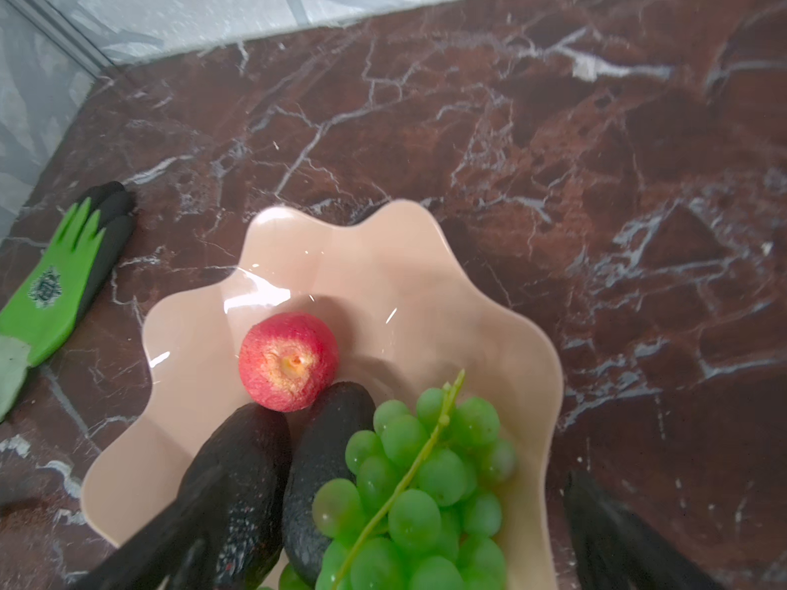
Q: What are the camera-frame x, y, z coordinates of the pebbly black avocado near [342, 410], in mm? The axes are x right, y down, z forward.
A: [-27, 60, 182]
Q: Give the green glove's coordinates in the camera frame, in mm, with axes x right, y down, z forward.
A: [-370, 39, 340]
